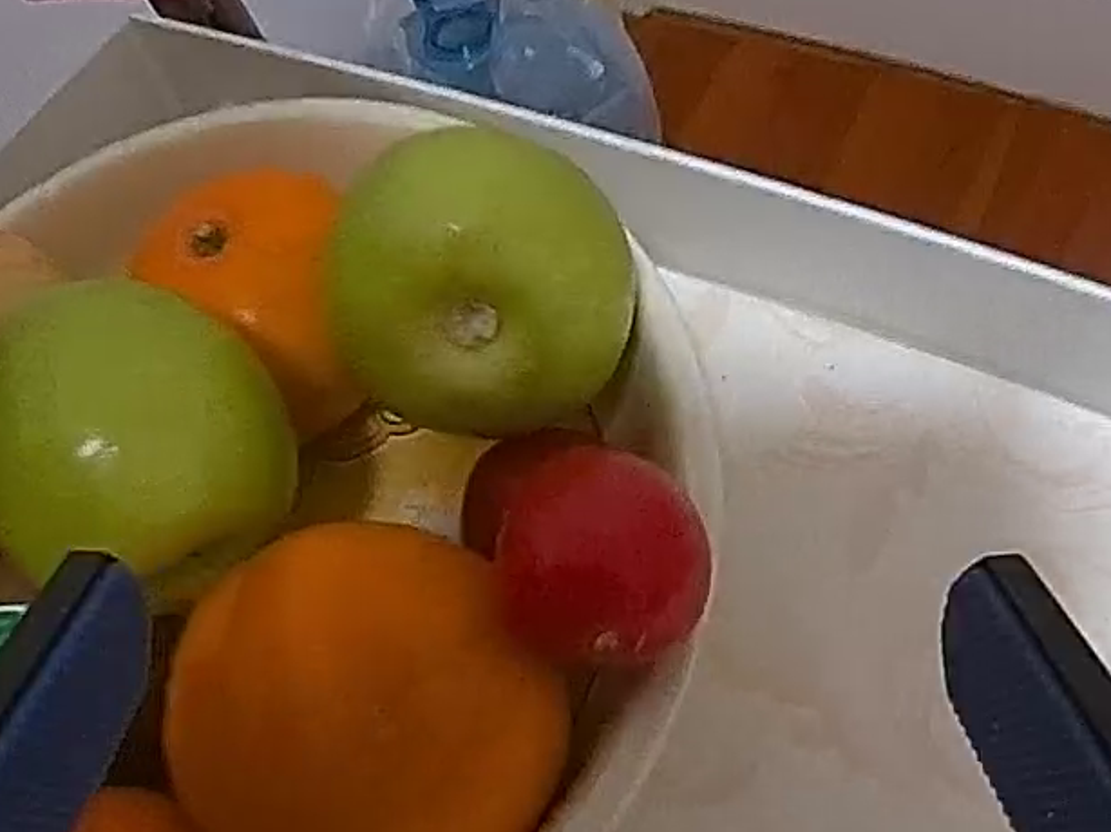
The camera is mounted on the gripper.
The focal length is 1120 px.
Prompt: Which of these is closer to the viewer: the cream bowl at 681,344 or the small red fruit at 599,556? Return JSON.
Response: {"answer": "small red fruit"}

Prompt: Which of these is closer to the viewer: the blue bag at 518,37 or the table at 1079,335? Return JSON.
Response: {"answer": "table"}

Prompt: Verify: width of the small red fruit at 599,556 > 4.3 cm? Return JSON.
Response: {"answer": false}

